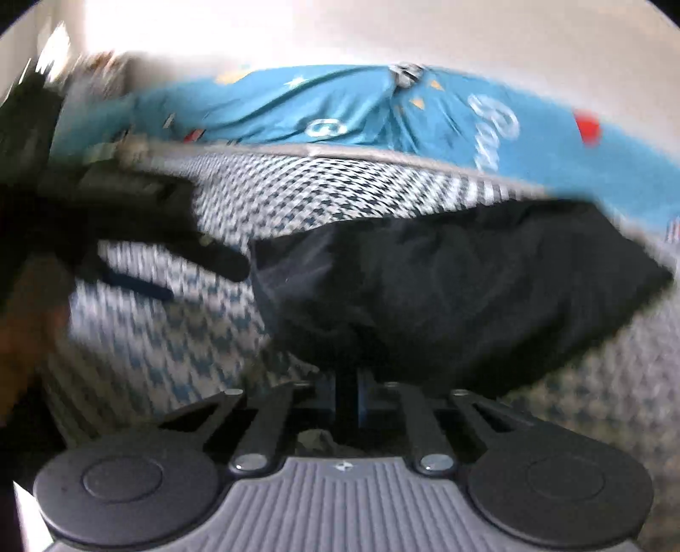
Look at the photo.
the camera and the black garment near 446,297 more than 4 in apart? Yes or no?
Yes.
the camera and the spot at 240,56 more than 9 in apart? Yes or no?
Yes.
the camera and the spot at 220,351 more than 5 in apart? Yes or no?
Yes.
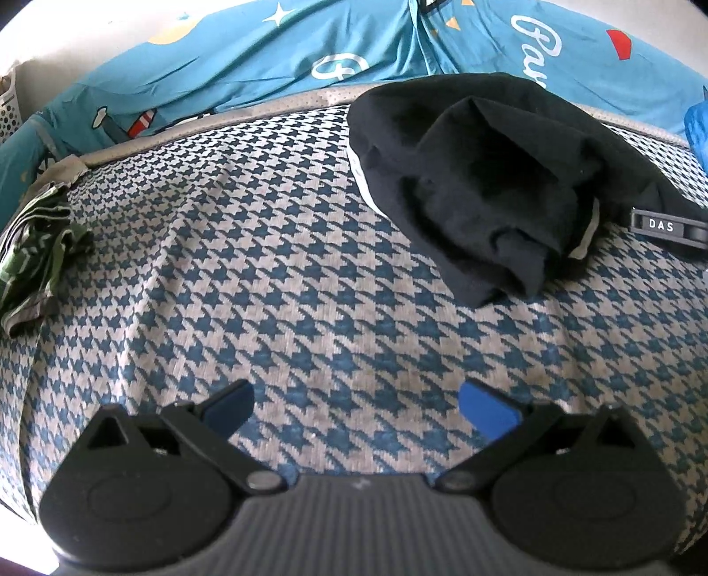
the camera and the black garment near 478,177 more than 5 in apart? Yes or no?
Yes.
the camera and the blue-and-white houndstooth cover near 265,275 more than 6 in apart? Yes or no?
Yes.
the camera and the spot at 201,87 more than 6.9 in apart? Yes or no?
Yes.
